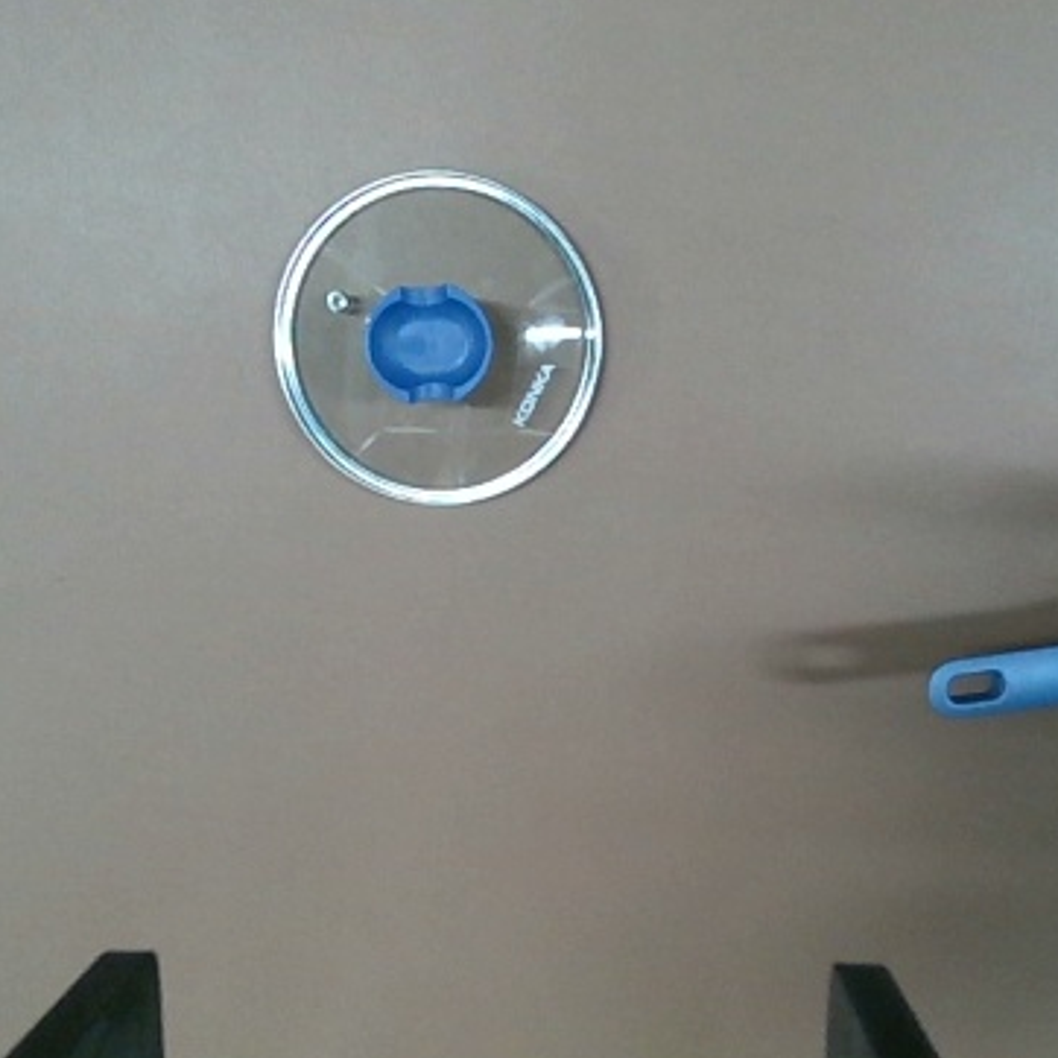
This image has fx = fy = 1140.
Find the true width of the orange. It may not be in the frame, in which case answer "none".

none

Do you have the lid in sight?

Yes

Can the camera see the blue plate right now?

No

